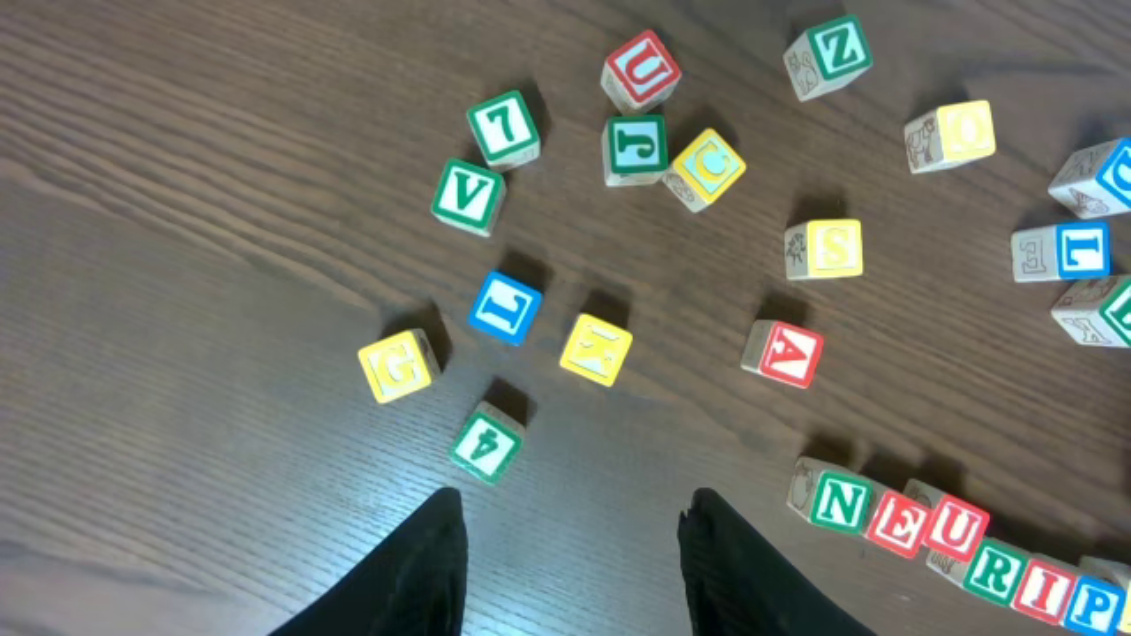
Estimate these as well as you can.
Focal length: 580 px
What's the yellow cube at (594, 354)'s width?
30 mm
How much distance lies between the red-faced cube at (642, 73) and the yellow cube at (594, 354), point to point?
149 mm
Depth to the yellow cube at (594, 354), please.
300 mm
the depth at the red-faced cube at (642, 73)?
299 mm
